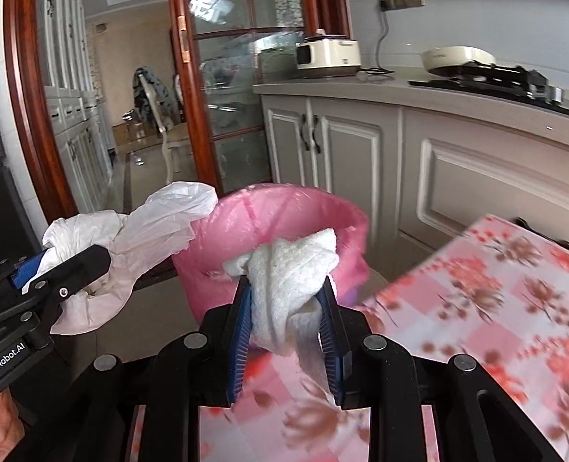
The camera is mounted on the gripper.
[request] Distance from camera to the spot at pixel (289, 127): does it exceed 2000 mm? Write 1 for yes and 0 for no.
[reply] 0
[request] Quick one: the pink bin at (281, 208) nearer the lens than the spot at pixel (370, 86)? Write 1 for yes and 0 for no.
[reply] 1
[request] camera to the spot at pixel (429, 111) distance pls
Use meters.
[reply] 0.516 m.
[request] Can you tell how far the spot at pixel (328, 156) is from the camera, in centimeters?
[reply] 91.6 cm.
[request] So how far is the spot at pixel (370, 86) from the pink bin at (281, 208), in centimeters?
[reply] 38.6 cm.
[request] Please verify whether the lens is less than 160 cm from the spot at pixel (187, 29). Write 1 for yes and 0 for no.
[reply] 1
